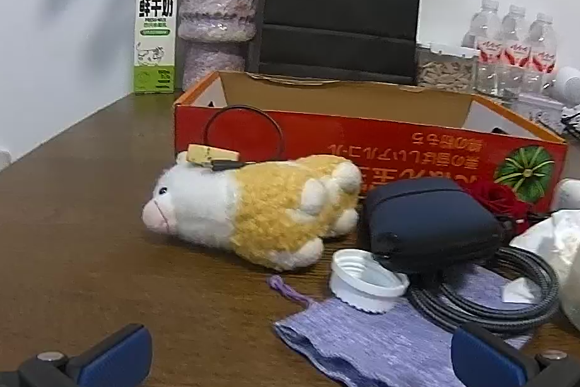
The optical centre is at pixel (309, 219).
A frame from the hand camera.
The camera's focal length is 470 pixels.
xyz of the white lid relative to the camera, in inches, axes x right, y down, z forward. (1.2, 1.4, 9.1)
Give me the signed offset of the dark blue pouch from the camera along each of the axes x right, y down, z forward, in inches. (2.6, 0.3, 9.6)
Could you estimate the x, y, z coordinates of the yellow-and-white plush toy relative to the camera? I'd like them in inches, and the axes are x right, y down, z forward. (-1.0, -0.1, 9.9)
